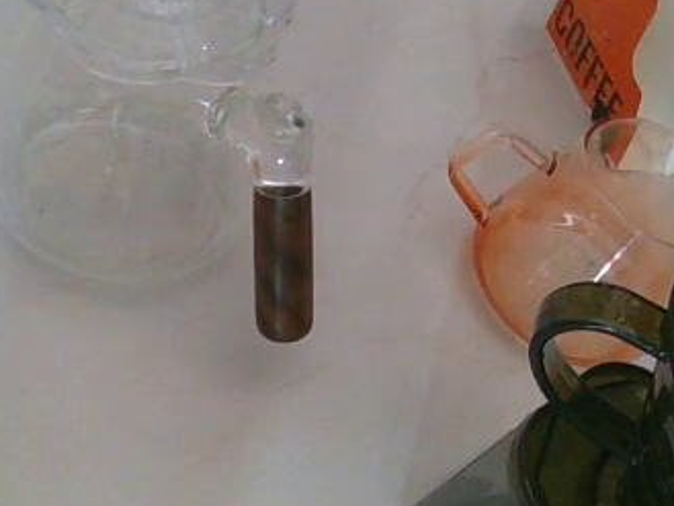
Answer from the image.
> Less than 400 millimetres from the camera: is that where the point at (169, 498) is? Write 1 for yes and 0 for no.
1
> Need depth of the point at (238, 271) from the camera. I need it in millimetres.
354 millimetres.
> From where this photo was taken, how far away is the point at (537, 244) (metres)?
0.388 metres.
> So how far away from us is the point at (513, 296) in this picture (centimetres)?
39.2 centimetres.
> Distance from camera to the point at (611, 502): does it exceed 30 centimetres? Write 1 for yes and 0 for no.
0
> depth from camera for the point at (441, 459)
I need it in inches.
13.1 inches.
